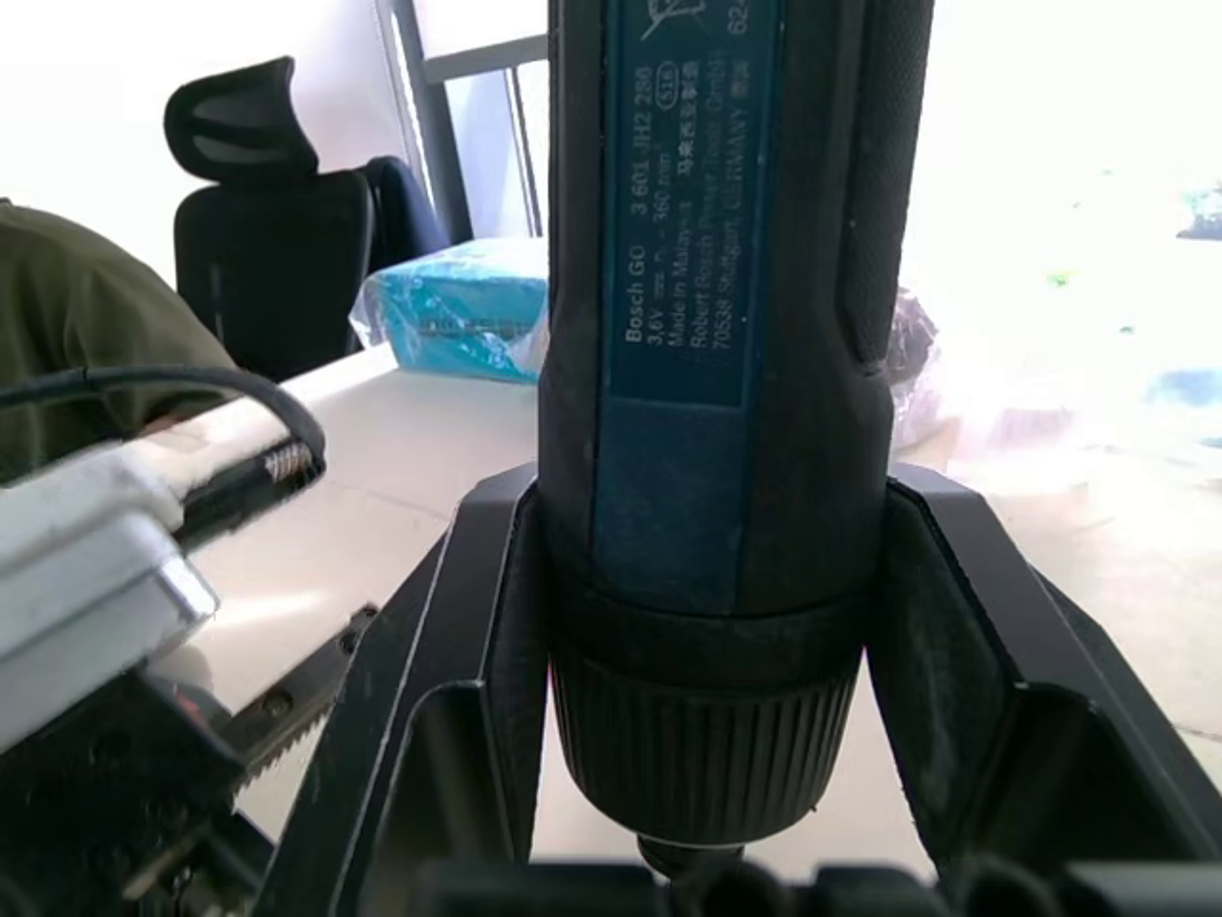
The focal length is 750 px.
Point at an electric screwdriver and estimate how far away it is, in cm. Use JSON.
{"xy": [736, 134], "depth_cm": 5.9}
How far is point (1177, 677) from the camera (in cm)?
23.7
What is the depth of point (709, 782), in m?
0.079
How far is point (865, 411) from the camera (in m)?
0.067
